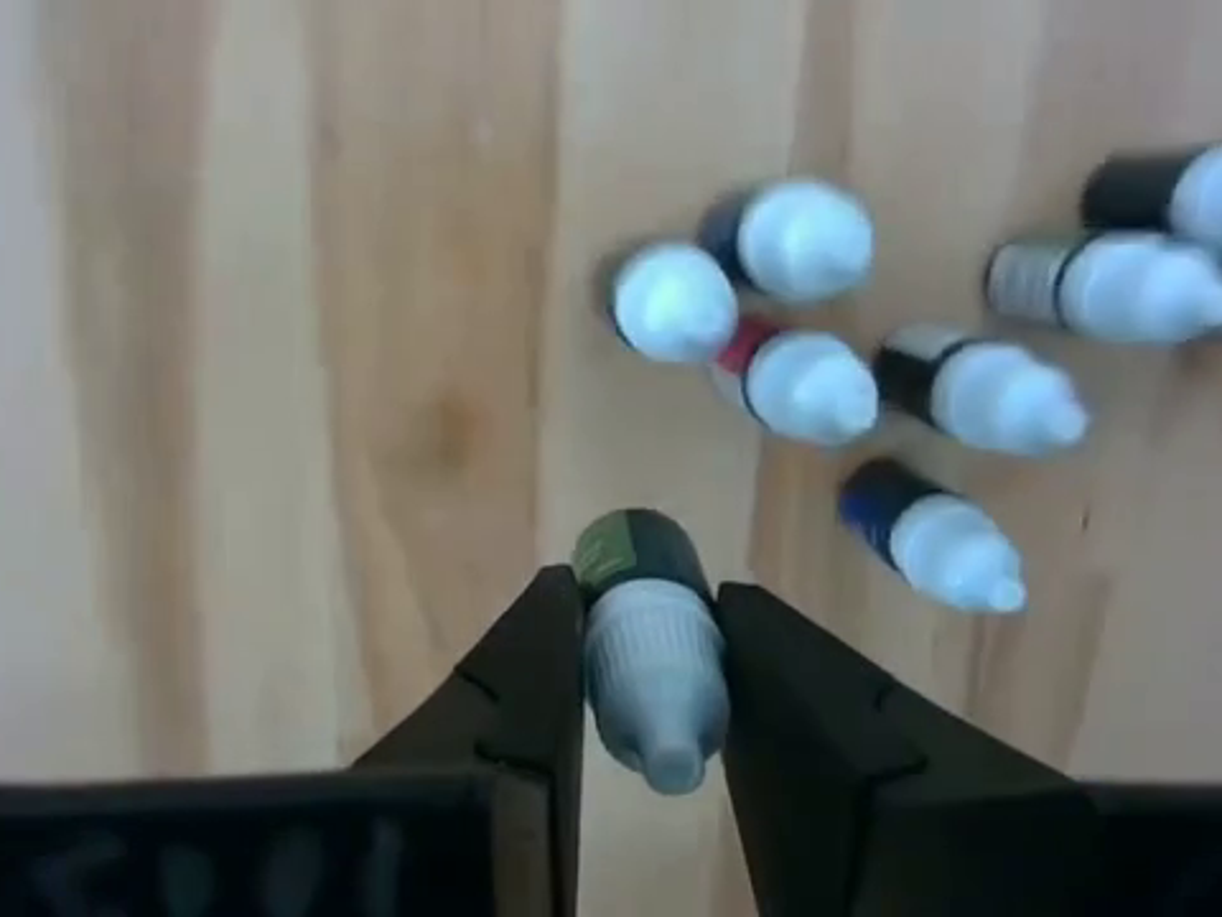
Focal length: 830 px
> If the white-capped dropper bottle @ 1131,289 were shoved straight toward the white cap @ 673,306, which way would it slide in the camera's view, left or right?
left
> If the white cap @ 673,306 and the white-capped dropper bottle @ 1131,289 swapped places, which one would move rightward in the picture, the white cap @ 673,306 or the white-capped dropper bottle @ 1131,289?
the white cap
